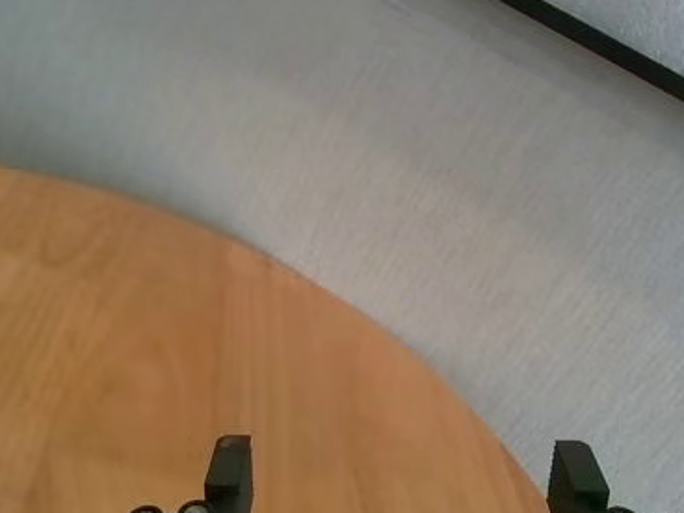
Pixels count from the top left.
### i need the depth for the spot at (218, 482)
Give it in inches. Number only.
5.9

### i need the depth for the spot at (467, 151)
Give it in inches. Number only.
19.1

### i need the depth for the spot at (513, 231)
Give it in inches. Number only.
19.3

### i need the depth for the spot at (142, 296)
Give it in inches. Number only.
17.8

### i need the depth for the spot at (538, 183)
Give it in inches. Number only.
18.7

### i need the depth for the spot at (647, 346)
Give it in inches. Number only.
18.9

